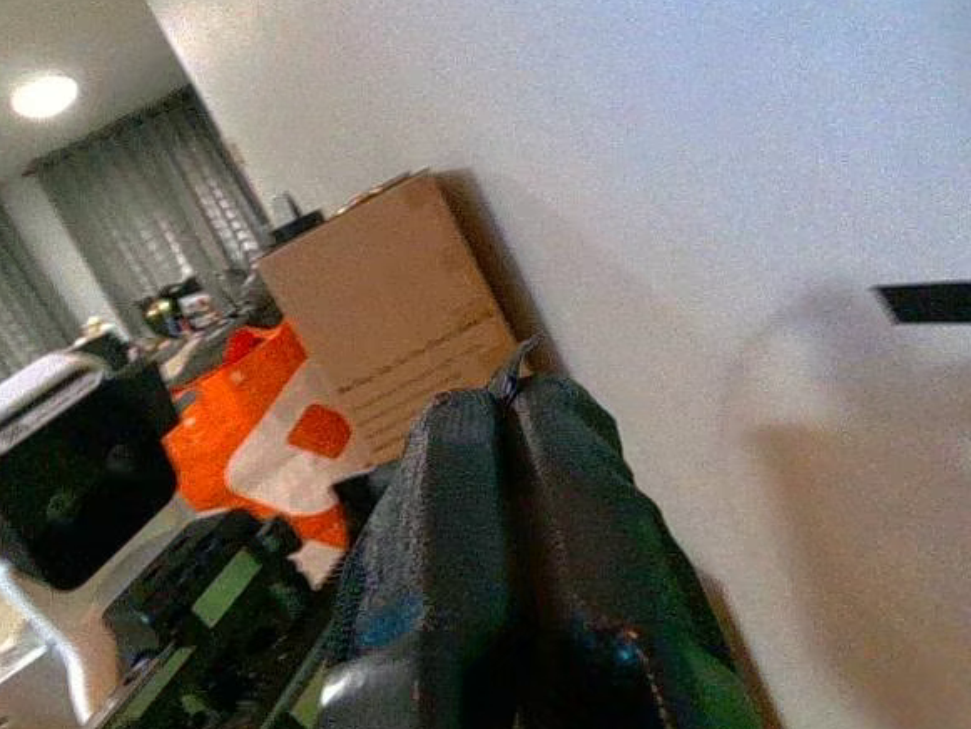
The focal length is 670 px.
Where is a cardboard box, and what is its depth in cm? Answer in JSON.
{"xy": [381, 291], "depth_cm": 63.4}
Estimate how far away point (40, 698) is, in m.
0.209
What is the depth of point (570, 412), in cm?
8.4
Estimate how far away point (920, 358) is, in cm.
26.0
